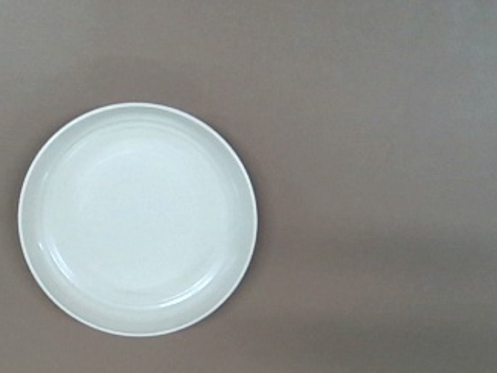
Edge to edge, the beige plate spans 19.9 centimeters.
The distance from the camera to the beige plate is 51.1 centimeters.
